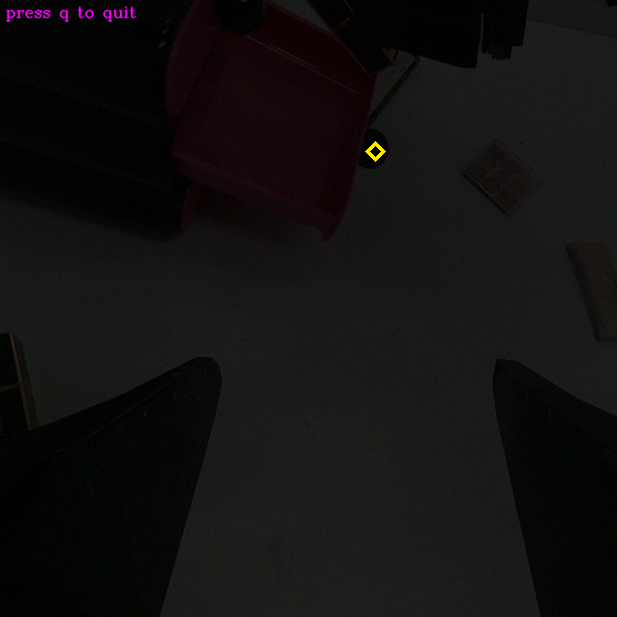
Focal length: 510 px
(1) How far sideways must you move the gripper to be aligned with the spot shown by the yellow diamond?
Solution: Right: 0.6 centimetres.
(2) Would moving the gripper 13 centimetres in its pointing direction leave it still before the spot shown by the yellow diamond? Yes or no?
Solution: Yes.
